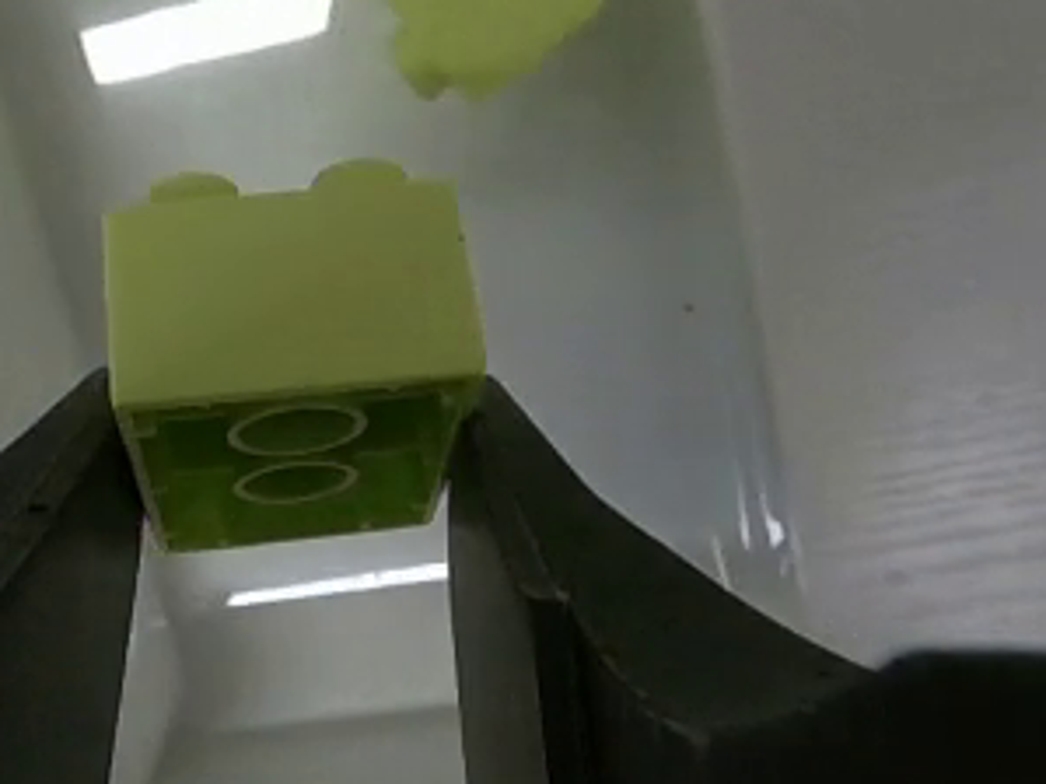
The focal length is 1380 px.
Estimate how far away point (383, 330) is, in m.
0.123
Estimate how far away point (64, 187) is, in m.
0.198
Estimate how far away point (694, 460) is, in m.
0.196
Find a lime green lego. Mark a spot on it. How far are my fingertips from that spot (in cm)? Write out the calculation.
Where the fingertips would meet: at (295, 408), depth ~ 14.9 cm
Lime green lego: at (299, 362), depth ~ 12.2 cm
Ahead = object depth - fingertip depth = 12.2 - 14.9 = -2.7 cm
Right of the fingertips ~ 0.1 cm
Down from the fingertips ~ -0.8 cm
Distance = sqrt(ahead**2 + right**2 + down**2) = sqrt((-2.7)**2 + 0.1**2 + (-0.8)**2) = 2.8 cm
